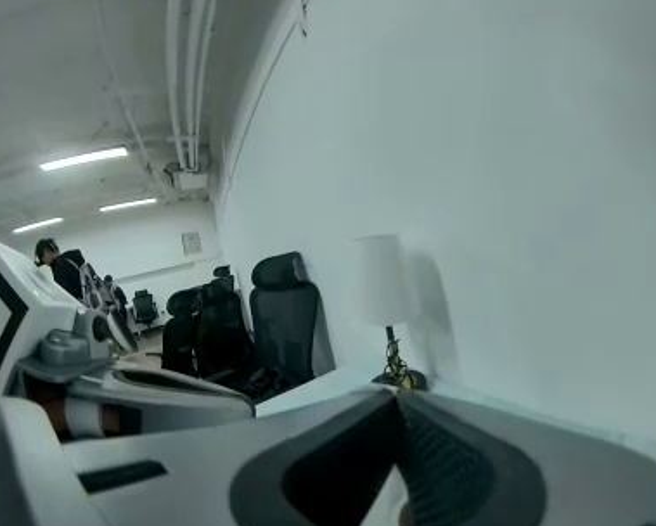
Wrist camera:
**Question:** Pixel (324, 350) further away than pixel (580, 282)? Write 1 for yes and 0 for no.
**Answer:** 1

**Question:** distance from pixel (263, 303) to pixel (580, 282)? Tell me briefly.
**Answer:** About 1.31 meters.

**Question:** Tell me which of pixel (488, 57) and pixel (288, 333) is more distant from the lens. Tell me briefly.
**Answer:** Pixel (288, 333) is the farther one.

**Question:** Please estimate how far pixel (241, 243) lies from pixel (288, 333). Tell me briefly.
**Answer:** Approximately 1.70 meters.

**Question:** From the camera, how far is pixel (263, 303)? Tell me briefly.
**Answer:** Roughly 1.37 meters from the viewpoint.

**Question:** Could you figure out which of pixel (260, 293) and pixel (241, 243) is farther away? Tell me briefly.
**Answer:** Pixel (241, 243), I'd say.

